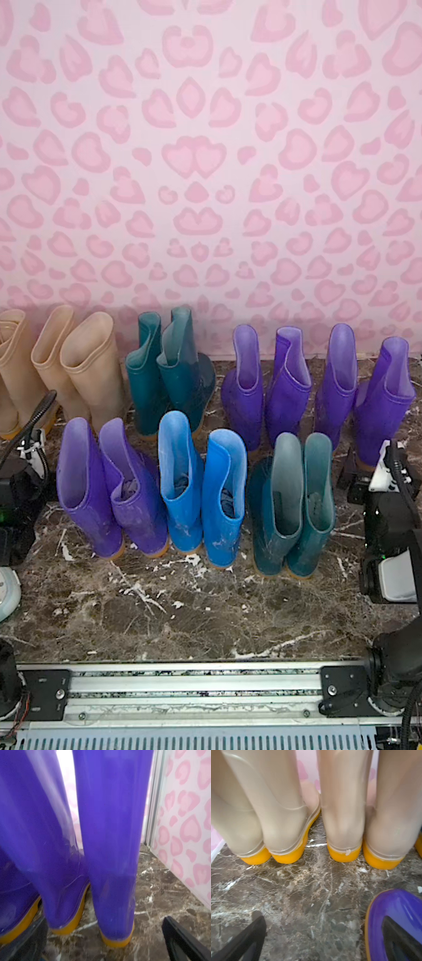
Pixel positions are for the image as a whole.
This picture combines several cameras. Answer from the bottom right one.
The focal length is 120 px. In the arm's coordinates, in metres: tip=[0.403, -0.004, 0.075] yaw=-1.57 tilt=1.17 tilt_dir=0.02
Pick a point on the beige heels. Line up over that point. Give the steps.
Beige heels: pixel (344, 852)
Where the gripper would land: (326, 935)
Error right in the picture ≈ 0.032 m
Error up in the picture ≈ 0.101 m
Picture right, in the arm's axes = (cos(yaw), sin(yaw)) = (cos(-1.57), sin(-1.57)) = (0.001, -1.000)
Picture up, in the arm's axes = (-sin(yaw), cos(yaw)) = (1.000, 0.001)
Move = error right × picture right + error up × picture up = 0.032 × (0.001, -1.000) + 0.101 × (1.000, 0.001) = (0.101, -0.032) m
Target = tip + move = (0.403, -0.004) + (0.101, -0.032) = (0.504, -0.036) m
Distance to move = √(0.101² + (-0.032)²) = 0.106 m
Already lined up (within 0.02 m)? 0.106 ≥ 0.02, so no
